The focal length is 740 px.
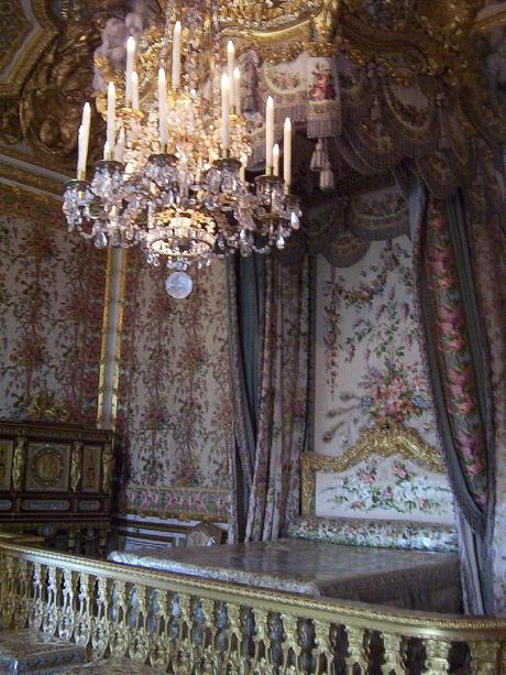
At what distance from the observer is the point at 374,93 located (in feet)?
10.8

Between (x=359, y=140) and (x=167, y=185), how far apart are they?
942 mm

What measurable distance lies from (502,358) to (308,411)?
1639 millimetres

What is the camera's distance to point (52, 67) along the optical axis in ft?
17.3

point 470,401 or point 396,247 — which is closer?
point 470,401

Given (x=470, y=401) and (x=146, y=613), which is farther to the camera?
(x=470, y=401)

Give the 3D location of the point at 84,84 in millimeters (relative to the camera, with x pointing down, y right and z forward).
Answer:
(-1859, -1241, 5457)

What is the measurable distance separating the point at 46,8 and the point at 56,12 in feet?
0.26

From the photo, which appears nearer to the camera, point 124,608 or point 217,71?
point 124,608

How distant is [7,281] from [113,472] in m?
1.75

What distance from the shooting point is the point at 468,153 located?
363 cm

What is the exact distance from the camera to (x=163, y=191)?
3.13 metres

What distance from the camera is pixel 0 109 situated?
5426 millimetres

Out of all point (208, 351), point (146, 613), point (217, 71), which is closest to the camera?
point (146, 613)

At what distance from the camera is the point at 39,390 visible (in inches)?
225

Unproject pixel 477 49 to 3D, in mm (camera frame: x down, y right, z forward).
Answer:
(-1503, 1173, 3871)

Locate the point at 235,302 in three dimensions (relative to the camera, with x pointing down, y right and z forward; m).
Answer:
(-0.23, -0.11, 4.81)

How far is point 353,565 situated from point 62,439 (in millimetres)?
2678

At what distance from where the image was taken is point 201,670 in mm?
2611

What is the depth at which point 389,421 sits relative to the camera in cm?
458

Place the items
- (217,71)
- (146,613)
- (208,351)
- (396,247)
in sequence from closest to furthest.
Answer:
(146,613) → (217,71) → (396,247) → (208,351)

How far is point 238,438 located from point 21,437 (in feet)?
5.21

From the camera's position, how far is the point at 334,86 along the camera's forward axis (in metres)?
3.13
